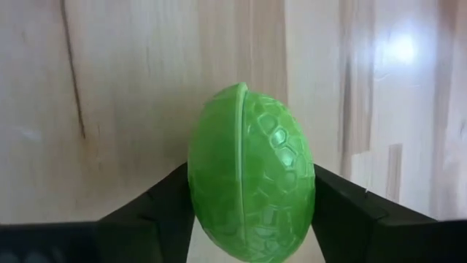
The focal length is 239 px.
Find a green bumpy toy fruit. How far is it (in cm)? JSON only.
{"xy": [251, 194], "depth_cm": 7.3}
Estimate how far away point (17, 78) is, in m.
0.088
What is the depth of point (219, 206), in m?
0.077
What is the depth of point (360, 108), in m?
0.142
